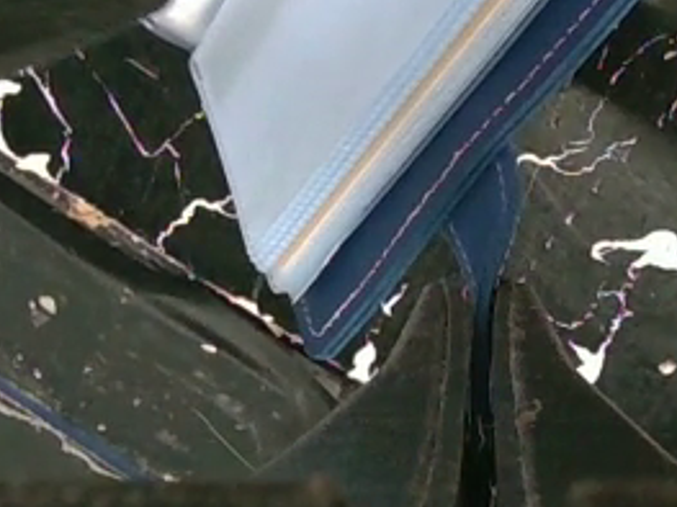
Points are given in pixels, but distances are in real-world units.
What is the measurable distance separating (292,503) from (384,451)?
0.053 meters

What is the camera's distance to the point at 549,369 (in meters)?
0.107

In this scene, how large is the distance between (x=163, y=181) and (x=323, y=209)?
9.6 centimetres

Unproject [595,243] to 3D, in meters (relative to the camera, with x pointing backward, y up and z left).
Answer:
(-0.216, 0.002, -0.056)

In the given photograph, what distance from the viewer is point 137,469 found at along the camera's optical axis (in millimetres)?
323

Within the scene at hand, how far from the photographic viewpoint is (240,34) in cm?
20.3

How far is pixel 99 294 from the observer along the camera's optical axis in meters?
0.296

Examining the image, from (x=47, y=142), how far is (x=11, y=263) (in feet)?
0.160

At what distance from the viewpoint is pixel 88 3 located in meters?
0.127

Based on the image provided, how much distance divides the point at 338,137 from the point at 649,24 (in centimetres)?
6.7

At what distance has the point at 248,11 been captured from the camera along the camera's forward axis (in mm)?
201

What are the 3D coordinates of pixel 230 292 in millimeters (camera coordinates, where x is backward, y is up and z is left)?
(-270, -10, 27)

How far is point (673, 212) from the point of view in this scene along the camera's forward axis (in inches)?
8.06

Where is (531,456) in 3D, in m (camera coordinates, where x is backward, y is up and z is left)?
(-0.084, -0.017, -0.016)

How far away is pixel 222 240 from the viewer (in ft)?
0.861

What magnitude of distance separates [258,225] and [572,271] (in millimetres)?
75

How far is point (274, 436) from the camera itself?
0.963 ft
